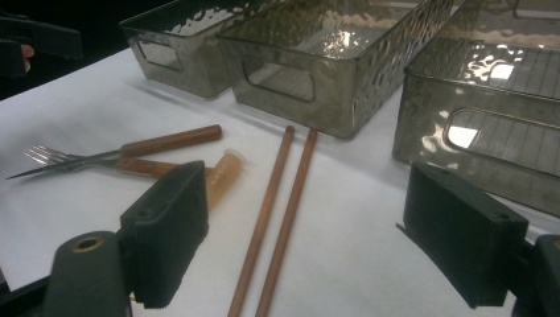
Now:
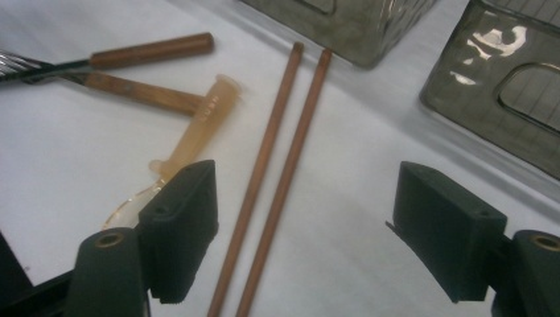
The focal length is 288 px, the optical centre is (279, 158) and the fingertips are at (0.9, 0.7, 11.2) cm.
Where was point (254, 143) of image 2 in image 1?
[257, 201]
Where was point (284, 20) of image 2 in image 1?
[278, 112]
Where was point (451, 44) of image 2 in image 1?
[402, 109]
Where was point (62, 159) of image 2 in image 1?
[84, 227]
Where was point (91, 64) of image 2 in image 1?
[121, 152]
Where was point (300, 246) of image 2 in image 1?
[306, 277]
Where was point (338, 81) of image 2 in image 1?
[325, 150]
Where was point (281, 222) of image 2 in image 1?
[284, 262]
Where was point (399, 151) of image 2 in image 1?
[383, 196]
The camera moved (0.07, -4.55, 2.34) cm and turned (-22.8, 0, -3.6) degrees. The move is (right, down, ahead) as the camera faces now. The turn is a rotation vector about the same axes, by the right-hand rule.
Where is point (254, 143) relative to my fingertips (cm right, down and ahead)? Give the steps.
Same point in image 1: (257, 201)
Lens distortion: small
Corrected for the turn = (257, 201) rotated by (22.8, 0, 3.6) degrees = (258, 83)
Disparity in y = 83 - 143 = -60 px
Pixels from centre = 83 - 158 = -75 px
Depth = (focal length * move down - pixels from centre * move ahead) / disparity = (288 * (-4.55) - (-75) * 2.34) / (-60) = (-1310.4 - (-175.5)) / (-60) = -1134.9 / (-60) = 18.9 cm
Right of the camera = (x - centre x) * depth / focal length = (254 - 279) * 18.9 / 288 = -1.6 cm
Down from the camera = (y - centre y) * depth / focal length = (143 - 158) * 18.9 / 288 = -1.0 cm
From the fingertips = (right, down, depth) - fingertips = (-1.6, -1.0, 18.9) - (0.9, 0.7, 11.2) = (-2.5, -1.7, 7.7) cm
Between the fingers? no
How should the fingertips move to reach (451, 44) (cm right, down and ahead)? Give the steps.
Same point in image 1: (402, 109)
Lens distortion: small
Corrected for the turn = (402, 109) rotated by (22.8, 0, 3.6) degrees = (429, -15)
Disparity in y = -15 - 44 = -59 px
Pixels from centre = -15 - 158 = -173 px
Depth = (focal length * move down - pixels from centre * move ahead) / disparity = (288 * (-4.55) - (-173) * 2.34) / (-59) = (-1310.4 - (-404.82)) / (-59) = -905.58 / (-59) = 15.3 cm
Right of the camera = (x - centre x) * depth / focal length = (451 - 279) * 15.3 / 288 = 9.1 cm
Down from the camera = (y - centre y) * depth / focal length = (44 - 158) * 15.3 / 288 = -6.1 cm
From the fingertips = (right, down, depth) - fingertips = (9.1, -6.1, 15.3) - (0.9, 0.7, 11.2) = (8.2, -6.8, 4.1) cm
Between the fingers? no
